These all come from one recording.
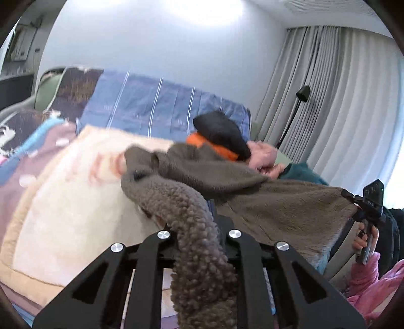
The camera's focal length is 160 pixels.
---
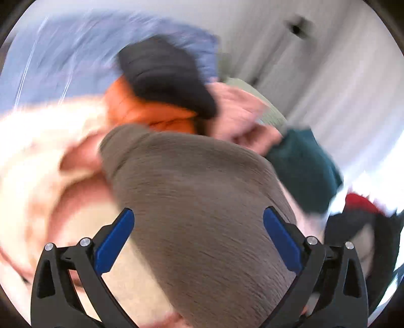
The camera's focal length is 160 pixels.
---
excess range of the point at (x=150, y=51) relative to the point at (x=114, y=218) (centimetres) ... 9.7
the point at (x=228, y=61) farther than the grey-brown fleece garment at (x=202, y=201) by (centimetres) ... 90.3
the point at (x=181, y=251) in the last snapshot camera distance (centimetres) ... 14.5
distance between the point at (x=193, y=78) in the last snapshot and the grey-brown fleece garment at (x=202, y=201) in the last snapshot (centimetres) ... 28.8
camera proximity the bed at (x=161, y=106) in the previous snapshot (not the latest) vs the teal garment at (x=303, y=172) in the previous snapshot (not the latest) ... teal garment
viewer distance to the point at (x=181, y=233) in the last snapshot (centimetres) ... 15.3
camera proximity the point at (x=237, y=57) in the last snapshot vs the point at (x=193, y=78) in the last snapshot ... point at (x=193, y=78) in the last snapshot
